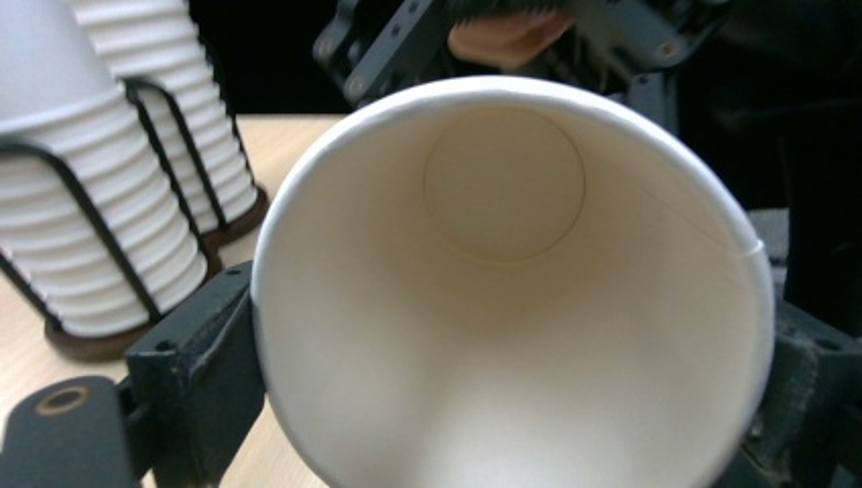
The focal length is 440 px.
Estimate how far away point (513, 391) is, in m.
0.10
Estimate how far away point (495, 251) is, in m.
0.13
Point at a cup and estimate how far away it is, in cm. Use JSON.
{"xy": [509, 306], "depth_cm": 11.8}
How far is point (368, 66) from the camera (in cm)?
13.5
